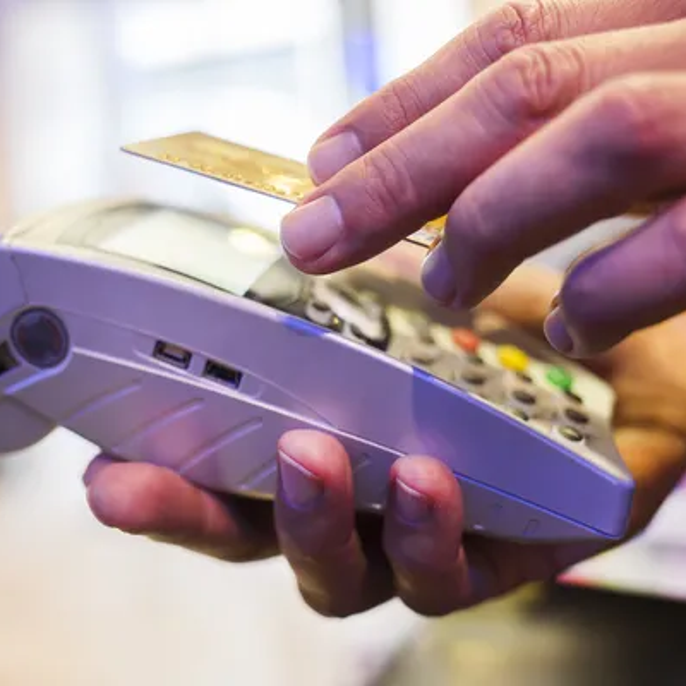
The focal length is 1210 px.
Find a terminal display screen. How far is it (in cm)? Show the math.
Location: (180, 244)
Endpoints: (71, 225), (280, 259)
Apparent span = sqrt((280 - 71)^2 + (259 - 225)^2) = 212 px
True span ≈ 5.0 cm
Distance from the camera = focal length * true span / apparent span = 1210 * 5.0 / 212 = 28.5 cm
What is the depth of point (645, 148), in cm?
19.4
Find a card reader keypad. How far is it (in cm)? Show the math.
Location: (498, 378)
Endpoints: (350, 295), (607, 433)
Apparent span = sqrt((607 - 350)^2 + (433 - 295)^2) = 292 px
True span ≈ 6.8 cm
Distance from the camera = focal length * true span / apparent span = 1210 * 6.8 / 292 = 28.2 cm
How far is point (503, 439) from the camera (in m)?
0.260
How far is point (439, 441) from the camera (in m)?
0.263
